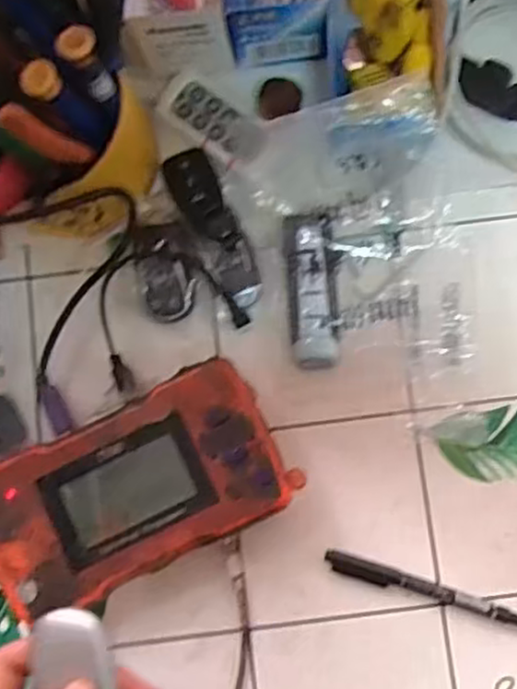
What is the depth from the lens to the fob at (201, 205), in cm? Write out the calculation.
Edge pixels: (179, 152), (228, 250)
Physical size across the view ≈ 7.0 cm
Size in the image = √((228 - 179)² + (250 - 152)²) = 110 px
Focal length ≈ 690 px
Distance from the camera = focal length × physical size / size in the image = 690 × 7.0 / 110 = 43.9 cm
